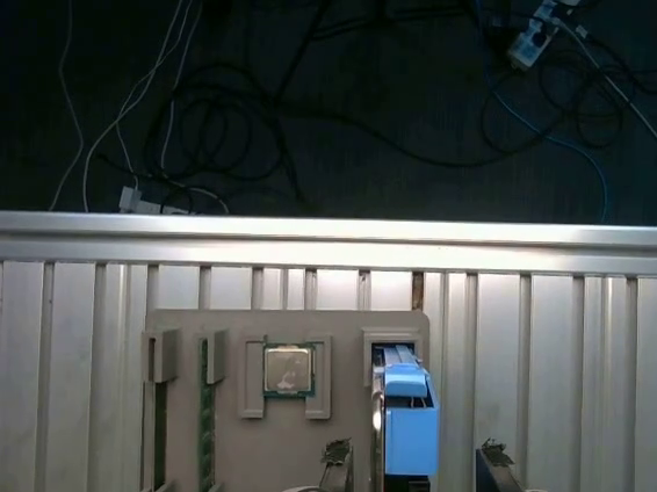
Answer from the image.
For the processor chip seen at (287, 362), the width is 3.4 centimetres.
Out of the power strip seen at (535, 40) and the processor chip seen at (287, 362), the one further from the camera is the power strip.
